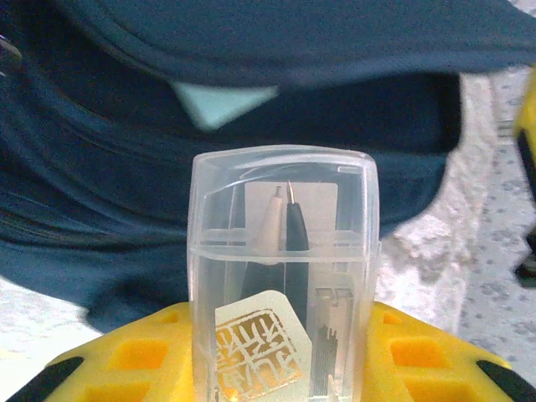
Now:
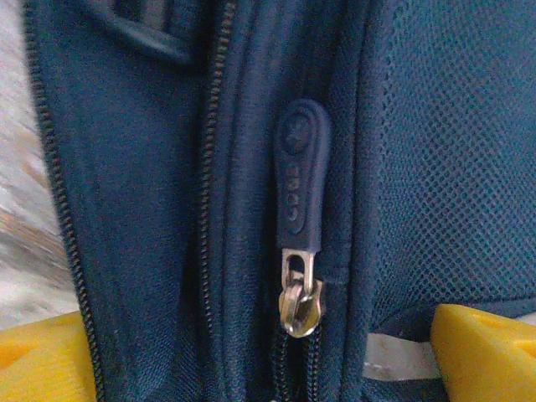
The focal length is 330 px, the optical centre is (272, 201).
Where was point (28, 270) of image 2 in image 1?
out of view
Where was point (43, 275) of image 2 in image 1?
out of view
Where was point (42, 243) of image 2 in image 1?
out of view
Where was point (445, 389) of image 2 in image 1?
on the gripper
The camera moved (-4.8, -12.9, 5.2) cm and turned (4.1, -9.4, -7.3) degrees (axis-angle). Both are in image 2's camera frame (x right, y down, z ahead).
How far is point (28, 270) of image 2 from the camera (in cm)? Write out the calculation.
Same point in image 1: out of view, so can't triangulate
Depth ≈ 9.7 cm
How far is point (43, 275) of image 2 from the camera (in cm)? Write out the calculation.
Same point in image 1: out of view, so can't triangulate
Depth ≈ 9.9 cm
